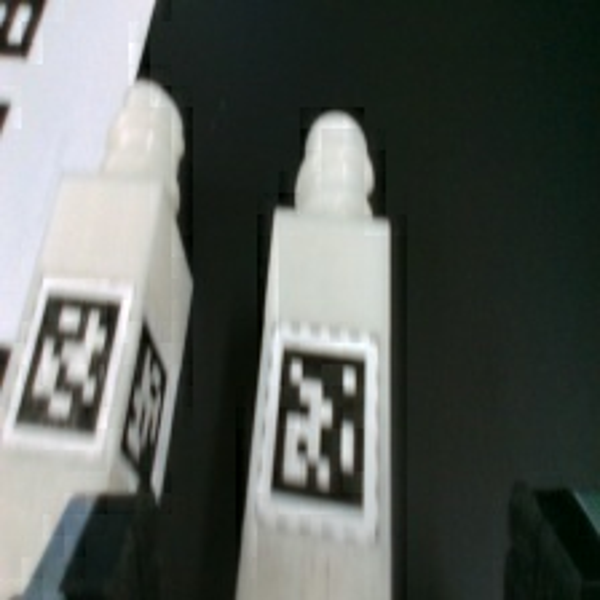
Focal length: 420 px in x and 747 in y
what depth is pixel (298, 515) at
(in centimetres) 9.1 centimetres.
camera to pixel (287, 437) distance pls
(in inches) Approximately 3.8 inches.
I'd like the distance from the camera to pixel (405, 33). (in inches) Maybe 7.2 inches.
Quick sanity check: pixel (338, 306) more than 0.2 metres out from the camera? No.
